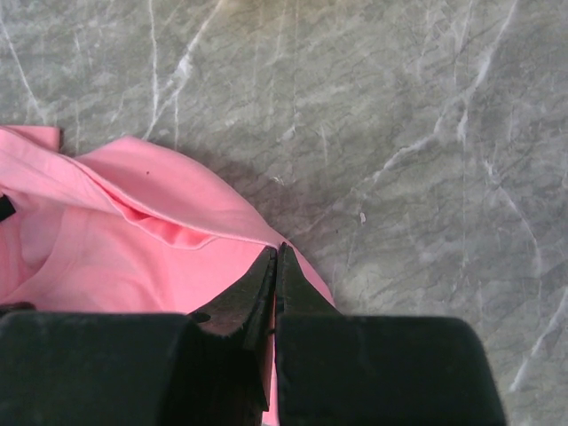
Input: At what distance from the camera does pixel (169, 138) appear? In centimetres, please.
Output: About 28.6 centimetres.
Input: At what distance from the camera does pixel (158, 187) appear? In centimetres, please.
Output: About 24.4 centimetres.
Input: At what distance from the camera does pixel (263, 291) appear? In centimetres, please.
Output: About 9.4 centimetres.
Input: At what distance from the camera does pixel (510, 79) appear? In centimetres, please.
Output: About 23.0 centimetres.
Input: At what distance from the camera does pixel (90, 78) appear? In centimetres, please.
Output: About 30.1 centimetres.
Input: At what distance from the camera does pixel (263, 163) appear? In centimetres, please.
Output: About 27.0 centimetres.
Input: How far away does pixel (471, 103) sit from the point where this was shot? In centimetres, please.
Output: About 23.6 centimetres.
